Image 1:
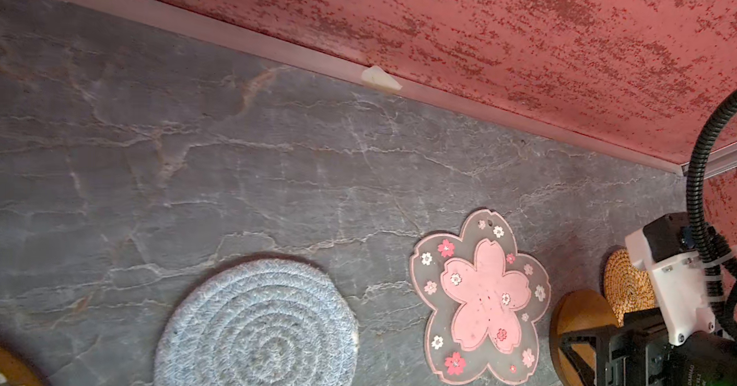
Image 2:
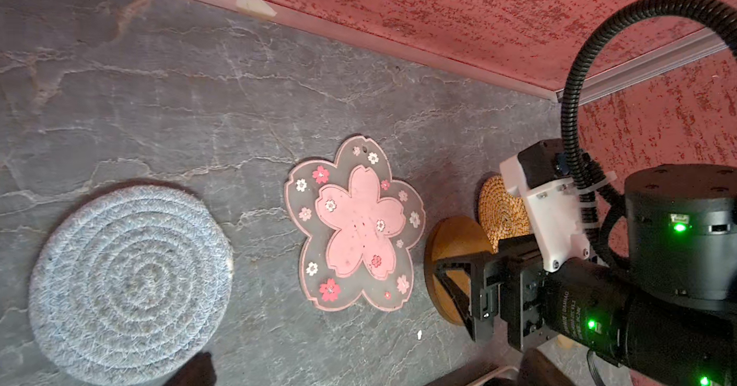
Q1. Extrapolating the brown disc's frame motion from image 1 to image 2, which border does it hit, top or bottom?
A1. top

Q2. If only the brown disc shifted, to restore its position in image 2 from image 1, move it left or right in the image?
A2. left

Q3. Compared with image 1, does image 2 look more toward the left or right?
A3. right

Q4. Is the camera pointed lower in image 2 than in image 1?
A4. yes

